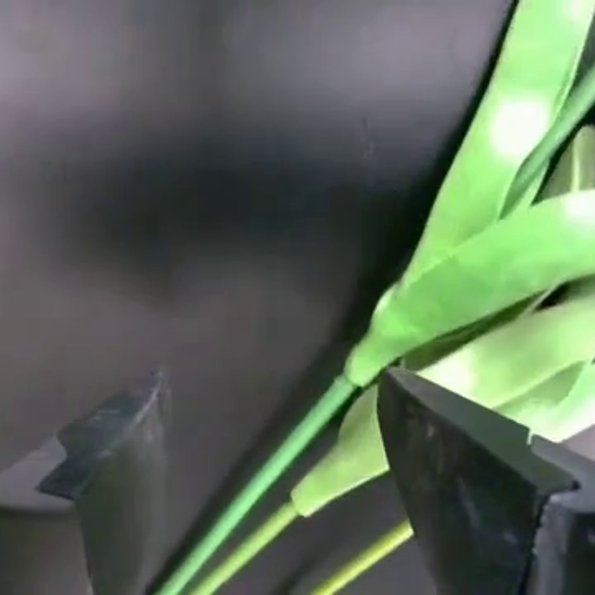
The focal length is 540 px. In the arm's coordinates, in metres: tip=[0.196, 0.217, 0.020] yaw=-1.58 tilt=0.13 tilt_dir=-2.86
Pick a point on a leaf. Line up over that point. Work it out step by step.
Leaf: at (585, 232)
Spot straight below the gripper: (273, 319)
Gap right in the image ≈ 0.055 m
Gap up in the image ≈ 0.032 m
Image right, in the arm's axes = (cos(yaw), sin(yaw)) = (cos(-1.58), sin(-1.58)) = (-0.009, -1.000)
Image up, in the arm's axes = (-sin(yaw), cos(yaw)) = (1.000, -0.009)
Move = gap right * image right + gap up * image up = 0.055 * (-0.009, -1.000) + 0.032 * (1.000, -0.009) = (0.032, -0.055) m
New position = tip + move = (0.196, 0.217) + (0.032, -0.055) = (0.228, 0.162) m
Length of the move = sqrt(0.032^2 + (-0.055)^2) = 0.064 m
Lined up before moving (within 0.02 m)? 0.064 >= 0.02, so no
